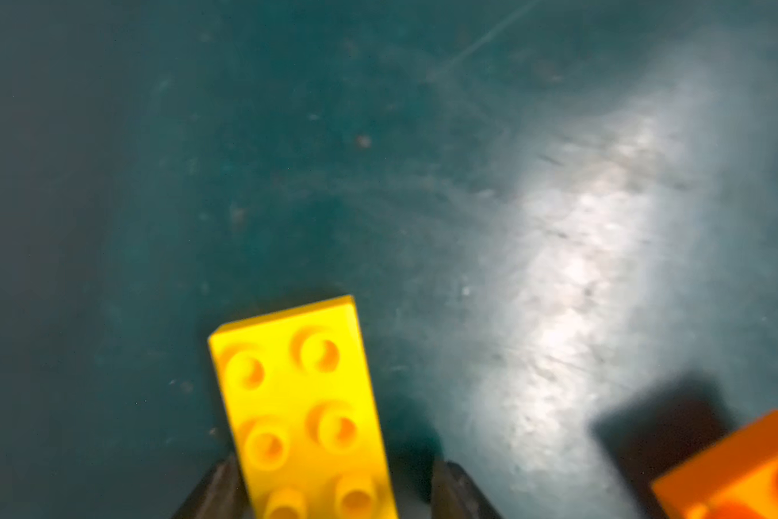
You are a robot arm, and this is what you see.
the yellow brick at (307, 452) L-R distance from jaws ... 0.007 metres to the left
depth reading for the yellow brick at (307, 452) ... 0.083 metres
